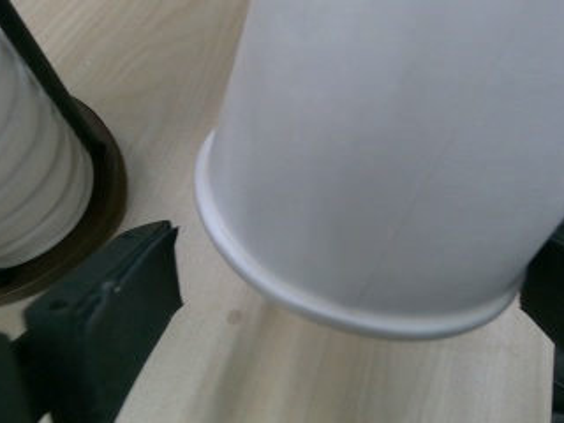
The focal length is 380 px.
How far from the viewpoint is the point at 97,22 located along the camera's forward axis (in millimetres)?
231

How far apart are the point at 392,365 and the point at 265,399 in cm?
5.7

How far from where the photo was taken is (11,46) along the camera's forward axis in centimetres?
12.5

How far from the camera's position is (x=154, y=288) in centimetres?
8.0

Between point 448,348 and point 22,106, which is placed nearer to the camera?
point 22,106

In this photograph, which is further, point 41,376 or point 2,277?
point 2,277

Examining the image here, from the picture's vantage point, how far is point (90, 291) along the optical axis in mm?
65

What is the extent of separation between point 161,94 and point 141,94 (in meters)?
0.01

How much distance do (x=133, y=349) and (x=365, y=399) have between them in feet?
0.40

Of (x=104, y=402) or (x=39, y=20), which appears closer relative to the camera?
(x=104, y=402)

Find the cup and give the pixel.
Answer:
[430, 159]

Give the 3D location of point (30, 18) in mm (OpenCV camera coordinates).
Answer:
(-143, -111, 227)

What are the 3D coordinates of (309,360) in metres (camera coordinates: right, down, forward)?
(0.012, 0.065, 0.165)

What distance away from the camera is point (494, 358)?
171 mm

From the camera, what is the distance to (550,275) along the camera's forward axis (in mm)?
65

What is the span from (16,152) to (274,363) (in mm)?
123

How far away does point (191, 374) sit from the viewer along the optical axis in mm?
160

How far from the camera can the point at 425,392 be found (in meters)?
0.16
